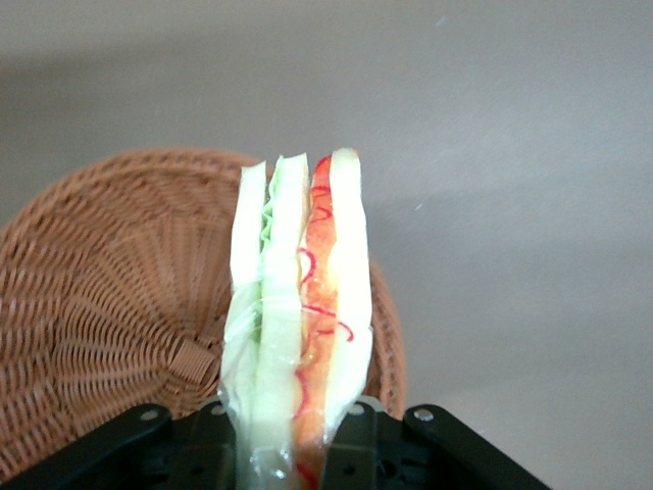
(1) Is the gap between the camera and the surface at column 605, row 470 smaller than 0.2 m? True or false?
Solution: False.
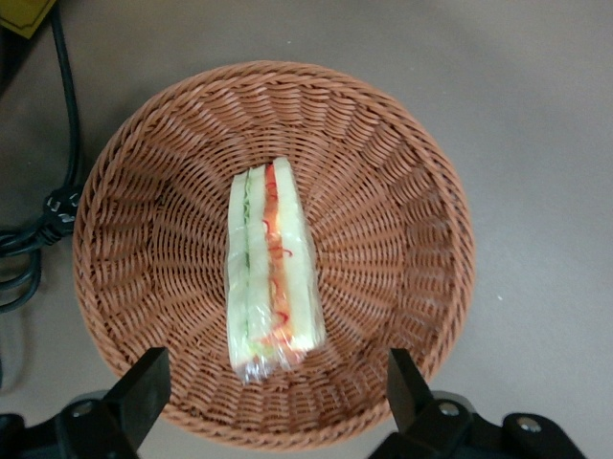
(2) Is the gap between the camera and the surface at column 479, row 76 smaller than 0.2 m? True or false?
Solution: False.
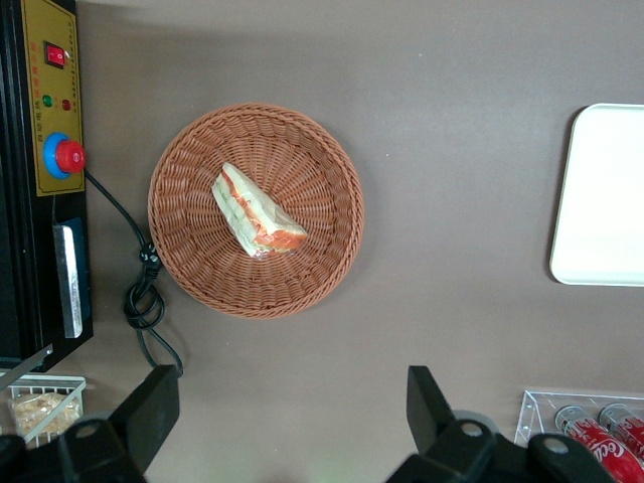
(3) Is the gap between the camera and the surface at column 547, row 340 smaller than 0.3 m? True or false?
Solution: False.
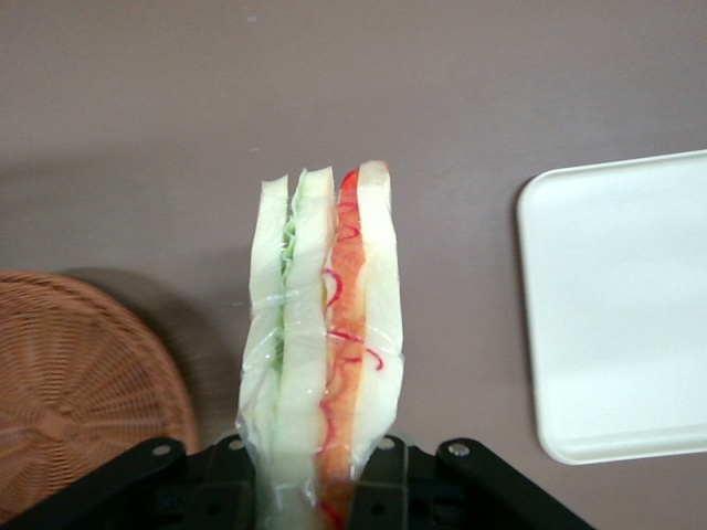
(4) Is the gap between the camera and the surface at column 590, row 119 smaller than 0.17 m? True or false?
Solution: False.
